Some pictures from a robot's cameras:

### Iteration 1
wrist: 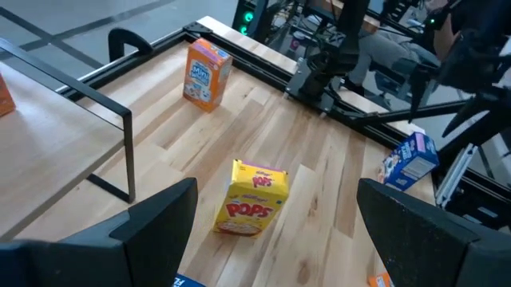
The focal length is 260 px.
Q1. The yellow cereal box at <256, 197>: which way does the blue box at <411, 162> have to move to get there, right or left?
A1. Left.


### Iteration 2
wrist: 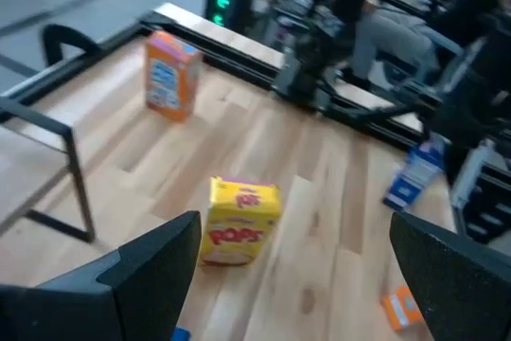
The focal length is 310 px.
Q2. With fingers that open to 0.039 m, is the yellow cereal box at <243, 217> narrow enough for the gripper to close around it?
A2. No.

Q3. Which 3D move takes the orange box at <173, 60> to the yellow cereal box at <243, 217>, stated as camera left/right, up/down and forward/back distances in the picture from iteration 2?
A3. Right 0.113 m, down 0.208 m, back 0.132 m.

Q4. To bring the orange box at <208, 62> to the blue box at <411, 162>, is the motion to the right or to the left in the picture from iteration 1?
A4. Right.

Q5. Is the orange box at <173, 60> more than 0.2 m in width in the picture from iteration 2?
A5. No.

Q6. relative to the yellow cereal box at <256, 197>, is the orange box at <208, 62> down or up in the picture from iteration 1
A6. Up.

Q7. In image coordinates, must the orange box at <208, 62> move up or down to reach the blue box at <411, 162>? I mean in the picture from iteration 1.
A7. Down.

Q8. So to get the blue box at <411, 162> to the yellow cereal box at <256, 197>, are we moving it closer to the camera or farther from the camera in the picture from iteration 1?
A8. Closer.

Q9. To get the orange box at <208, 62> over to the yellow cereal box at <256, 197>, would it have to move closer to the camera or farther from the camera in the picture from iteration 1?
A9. Closer.

